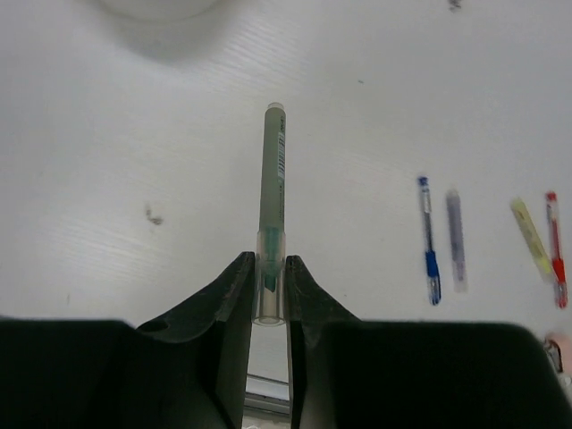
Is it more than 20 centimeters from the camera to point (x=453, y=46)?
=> Yes.
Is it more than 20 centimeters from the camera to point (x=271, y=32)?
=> Yes.
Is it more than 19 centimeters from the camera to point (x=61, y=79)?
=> Yes.
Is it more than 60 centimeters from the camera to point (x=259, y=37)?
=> No.
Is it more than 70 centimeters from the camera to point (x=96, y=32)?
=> No.
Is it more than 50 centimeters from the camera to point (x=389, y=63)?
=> No.
